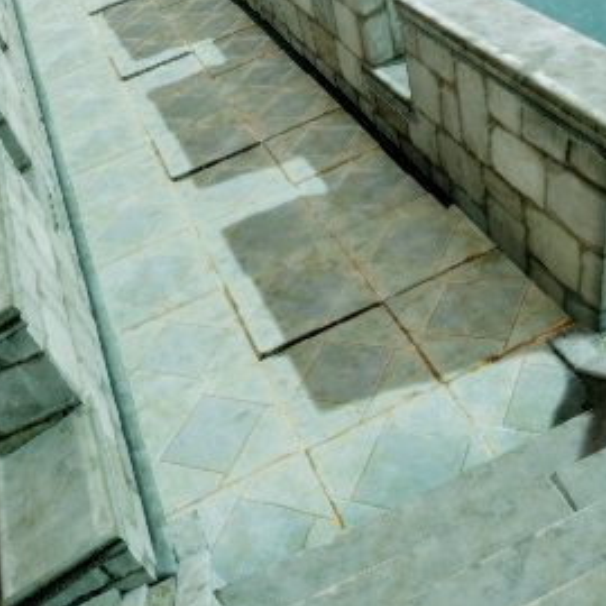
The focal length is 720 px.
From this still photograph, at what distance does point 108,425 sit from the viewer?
4.24 metres

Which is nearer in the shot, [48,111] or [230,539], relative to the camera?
[230,539]

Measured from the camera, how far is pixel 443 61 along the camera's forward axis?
4570 mm

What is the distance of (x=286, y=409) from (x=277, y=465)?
17.0 inches

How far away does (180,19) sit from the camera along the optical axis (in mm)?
9639

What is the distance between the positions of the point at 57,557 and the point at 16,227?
1.97 metres

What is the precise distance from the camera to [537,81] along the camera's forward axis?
372 cm

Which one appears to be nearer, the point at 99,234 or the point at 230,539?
the point at 230,539

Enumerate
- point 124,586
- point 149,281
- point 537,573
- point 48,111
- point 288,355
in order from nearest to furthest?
point 537,573
point 124,586
point 288,355
point 149,281
point 48,111

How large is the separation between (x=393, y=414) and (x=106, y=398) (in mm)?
1815

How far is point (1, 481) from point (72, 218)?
3.20 meters

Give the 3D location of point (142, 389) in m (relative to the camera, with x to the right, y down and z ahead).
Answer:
(-1.08, 0.60, 4.86)

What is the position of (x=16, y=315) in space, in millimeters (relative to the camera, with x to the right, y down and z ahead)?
(-1382, 70, 3525)

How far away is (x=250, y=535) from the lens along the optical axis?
382 centimetres

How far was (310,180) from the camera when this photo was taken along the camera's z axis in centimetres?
619

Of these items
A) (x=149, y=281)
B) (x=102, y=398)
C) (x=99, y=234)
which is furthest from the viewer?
(x=99, y=234)

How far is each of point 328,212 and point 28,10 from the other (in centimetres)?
801

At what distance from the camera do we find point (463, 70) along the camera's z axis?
4376mm

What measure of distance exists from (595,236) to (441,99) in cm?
161

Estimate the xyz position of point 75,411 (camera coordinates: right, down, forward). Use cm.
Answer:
(-127, 62, 401)

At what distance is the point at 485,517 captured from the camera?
3140mm

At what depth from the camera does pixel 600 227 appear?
12.1ft

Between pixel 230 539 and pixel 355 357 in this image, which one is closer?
pixel 230 539
